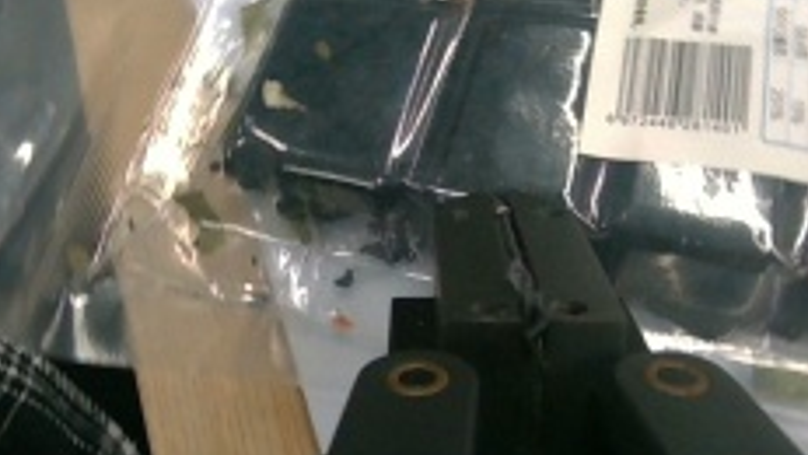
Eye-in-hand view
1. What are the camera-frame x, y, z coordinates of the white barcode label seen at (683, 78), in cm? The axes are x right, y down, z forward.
(3.9, -2.1, 11.7)
